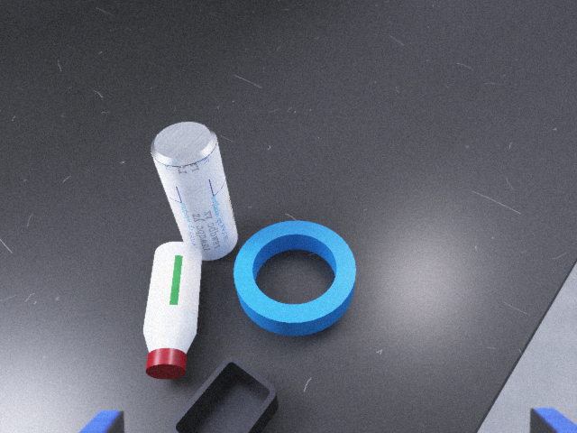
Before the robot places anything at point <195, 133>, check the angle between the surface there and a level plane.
0 degrees

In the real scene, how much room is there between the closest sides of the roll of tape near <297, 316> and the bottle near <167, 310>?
3.1 centimetres

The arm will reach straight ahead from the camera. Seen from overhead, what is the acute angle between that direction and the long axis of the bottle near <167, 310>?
1 degree

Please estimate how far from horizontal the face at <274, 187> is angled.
0 degrees

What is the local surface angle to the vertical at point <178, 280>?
68 degrees

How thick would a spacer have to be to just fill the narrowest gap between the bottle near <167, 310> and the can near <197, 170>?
0.4 centimetres

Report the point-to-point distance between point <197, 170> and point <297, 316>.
14.4 centimetres

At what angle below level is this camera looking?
49 degrees

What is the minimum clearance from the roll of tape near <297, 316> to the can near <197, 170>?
1.7 centimetres

